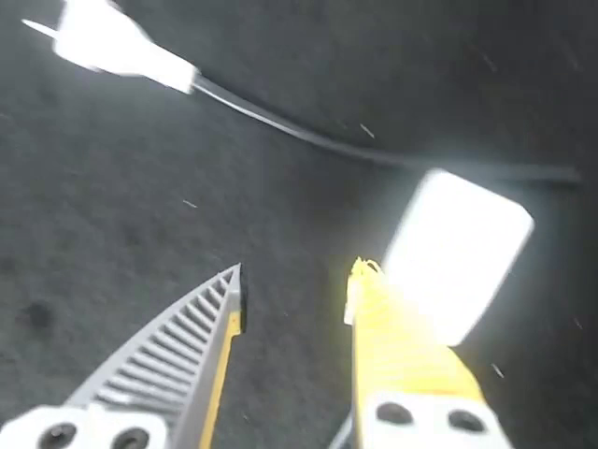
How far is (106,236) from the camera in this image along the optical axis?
0.162 metres

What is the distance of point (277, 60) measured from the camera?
14.5 cm

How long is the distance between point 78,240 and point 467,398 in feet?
0.470

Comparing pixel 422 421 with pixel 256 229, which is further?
pixel 256 229

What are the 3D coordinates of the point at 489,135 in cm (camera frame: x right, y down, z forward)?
(6.6, -2.7, 14.1)

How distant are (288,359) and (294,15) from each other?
12.2cm

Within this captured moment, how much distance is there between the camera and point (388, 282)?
0.389 feet

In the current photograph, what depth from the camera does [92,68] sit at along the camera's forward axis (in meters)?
0.151

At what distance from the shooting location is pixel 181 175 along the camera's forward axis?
15.5cm

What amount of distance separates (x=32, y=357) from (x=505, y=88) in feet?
0.669

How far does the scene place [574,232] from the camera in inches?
5.63

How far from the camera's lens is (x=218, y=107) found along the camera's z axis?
5.88 inches

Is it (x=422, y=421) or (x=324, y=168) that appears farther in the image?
(x=324, y=168)

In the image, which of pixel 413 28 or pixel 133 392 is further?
pixel 413 28

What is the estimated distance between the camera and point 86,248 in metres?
0.163

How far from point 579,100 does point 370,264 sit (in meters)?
0.085

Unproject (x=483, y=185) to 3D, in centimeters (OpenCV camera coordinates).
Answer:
(6.6, -1.1, 14.4)

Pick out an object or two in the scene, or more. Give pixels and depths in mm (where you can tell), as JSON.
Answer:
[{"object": "snagged cord", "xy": [308, 131]}, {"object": "white block", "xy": [458, 253], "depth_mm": 145}, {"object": "counter", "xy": [141, 187], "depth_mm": 157}, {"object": "loose plug", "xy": [113, 42], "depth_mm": 146}]
